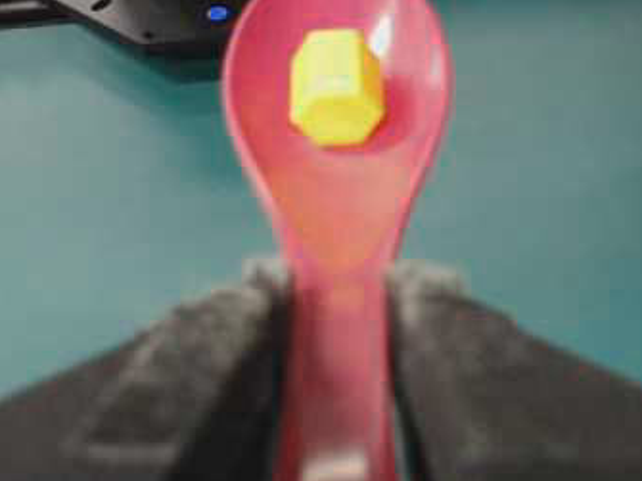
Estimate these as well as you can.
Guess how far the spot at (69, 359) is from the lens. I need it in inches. 19.3
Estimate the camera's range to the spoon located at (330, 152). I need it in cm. 17.3
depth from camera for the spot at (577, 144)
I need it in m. 0.557
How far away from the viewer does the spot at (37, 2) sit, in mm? 632
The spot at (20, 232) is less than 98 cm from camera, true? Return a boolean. True
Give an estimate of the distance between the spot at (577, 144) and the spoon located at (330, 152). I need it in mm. 402
